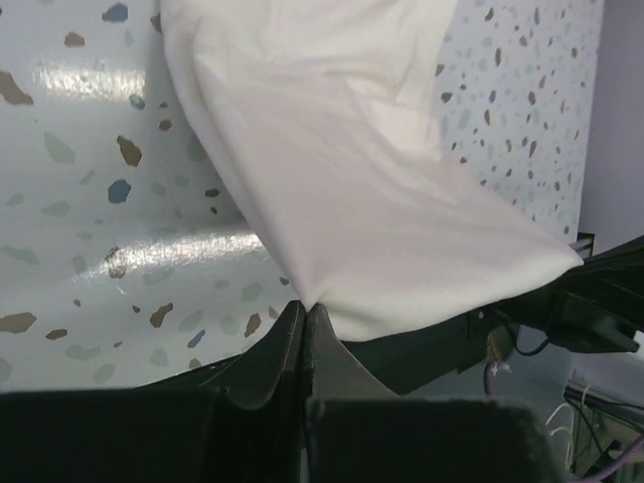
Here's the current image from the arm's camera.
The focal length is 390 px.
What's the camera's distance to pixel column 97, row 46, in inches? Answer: about 8.8 in
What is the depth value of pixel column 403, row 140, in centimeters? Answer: about 36.5 cm
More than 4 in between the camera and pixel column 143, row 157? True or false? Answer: true
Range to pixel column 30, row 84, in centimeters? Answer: about 20.9 cm
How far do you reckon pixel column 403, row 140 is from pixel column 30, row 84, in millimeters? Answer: about 278 mm
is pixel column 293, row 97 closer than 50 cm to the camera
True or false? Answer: true
